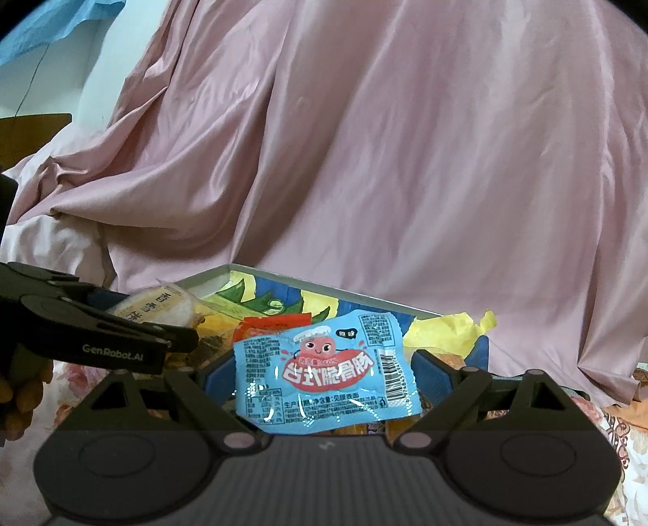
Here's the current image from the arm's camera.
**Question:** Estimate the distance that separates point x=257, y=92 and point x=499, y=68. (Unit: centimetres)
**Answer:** roughly 33.1 cm

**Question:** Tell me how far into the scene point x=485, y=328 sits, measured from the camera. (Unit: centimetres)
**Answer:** roughly 29.5 cm

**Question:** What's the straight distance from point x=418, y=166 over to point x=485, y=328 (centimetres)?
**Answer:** roughly 23.1 cm

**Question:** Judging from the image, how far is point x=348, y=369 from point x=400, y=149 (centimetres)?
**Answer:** roughly 36.6 cm

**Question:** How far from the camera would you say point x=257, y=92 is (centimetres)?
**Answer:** roughly 34.6 cm

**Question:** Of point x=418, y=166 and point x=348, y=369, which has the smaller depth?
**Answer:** point x=348, y=369

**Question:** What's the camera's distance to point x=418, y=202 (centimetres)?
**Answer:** roughly 38.6 cm

